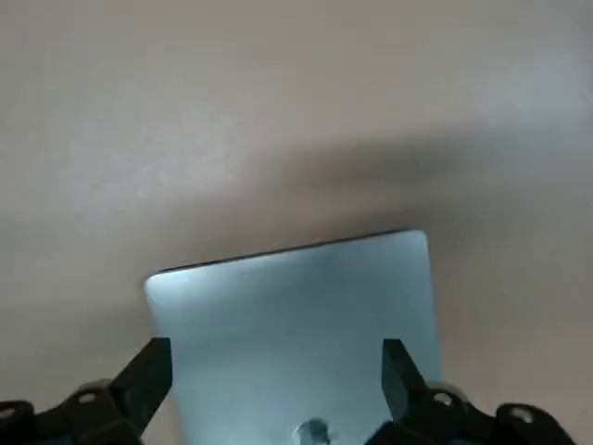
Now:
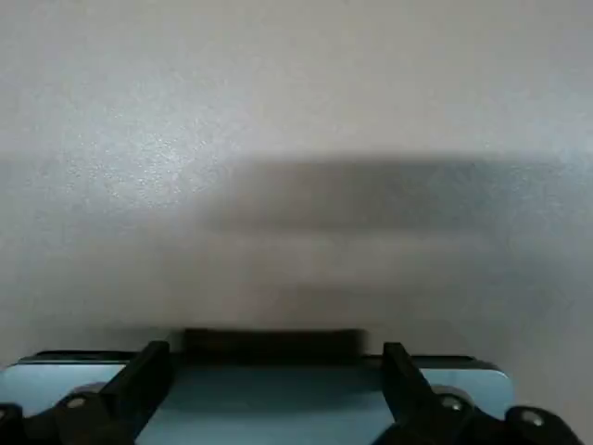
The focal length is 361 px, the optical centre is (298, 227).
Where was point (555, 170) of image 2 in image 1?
[427, 110]
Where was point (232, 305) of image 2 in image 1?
[268, 218]
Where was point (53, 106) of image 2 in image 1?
[153, 128]
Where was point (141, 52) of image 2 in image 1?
[195, 90]
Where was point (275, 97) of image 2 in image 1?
[270, 100]
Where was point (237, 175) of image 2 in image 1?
[258, 146]
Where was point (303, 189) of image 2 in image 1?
[295, 147]
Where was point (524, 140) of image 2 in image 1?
[407, 97]
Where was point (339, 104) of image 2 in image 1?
[305, 97]
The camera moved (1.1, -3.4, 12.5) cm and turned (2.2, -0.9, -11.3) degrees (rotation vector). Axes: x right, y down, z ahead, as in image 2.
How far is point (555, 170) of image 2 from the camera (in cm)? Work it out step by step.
Same point in image 1: (427, 110)
Lens distortion: small
With the camera's turn undone = (427, 110) rotated by (-2.2, 0.9, 11.3) degrees = (451, 152)
Disparity in x = 451 - 555 = -104 px
Pixels from centre = 451 - 298 = 153 px
Depth = (focal length * move right - pixels from centre * move ahead) / disparity = (361 * 1.1 - 153 * 12.5) / (-104) = (397.1 - 1912.5) / (-104) = -1515.4 / (-104) = 14.6 cm
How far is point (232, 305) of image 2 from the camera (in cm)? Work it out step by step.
Same point in image 1: (268, 218)
Lens distortion: small
With the camera's turn undone = (268, 218) rotated by (-2.2, 0.9, 11.3) degrees = (275, 227)
Disparity in y = 227 - 305 = -78 px
Pixels from centre = 227 - 227 = 0 px
Depth = (focal length * move down - pixels from centre * move ahead) / disparity = (361 * (-3.4) - 0 * 12.5) / (-78) = (-1227.4 - 0) / (-78) = -1227.4 / (-78) = 15.7 cm
